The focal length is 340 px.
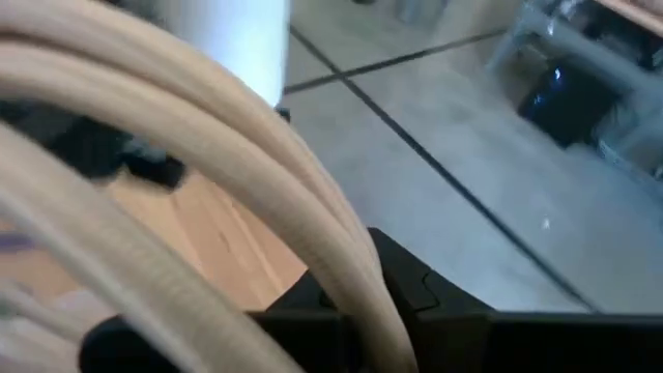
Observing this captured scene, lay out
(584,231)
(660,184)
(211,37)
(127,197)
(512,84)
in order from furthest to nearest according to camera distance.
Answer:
(512,84) > (660,184) > (584,231) > (127,197) > (211,37)

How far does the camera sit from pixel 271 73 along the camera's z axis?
504mm

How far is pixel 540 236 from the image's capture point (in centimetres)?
184.7

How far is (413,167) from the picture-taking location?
1.998 meters

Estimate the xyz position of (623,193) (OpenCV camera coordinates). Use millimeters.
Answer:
(1959, 53, 2225)

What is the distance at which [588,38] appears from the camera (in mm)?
2398

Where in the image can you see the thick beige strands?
(238, 135)

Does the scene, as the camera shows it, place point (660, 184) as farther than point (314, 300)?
Yes

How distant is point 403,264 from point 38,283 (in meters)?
0.606

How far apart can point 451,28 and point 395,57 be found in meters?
1.000

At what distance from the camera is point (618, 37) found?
2486mm

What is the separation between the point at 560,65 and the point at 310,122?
1.748 metres

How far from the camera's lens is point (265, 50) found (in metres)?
0.465

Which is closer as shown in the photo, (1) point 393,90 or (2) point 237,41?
(2) point 237,41

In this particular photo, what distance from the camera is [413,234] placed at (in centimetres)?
169.0

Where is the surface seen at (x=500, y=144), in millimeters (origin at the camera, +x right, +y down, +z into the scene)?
(1173, -280, 2298)

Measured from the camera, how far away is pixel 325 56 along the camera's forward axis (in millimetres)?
2551

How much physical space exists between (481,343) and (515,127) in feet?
9.172
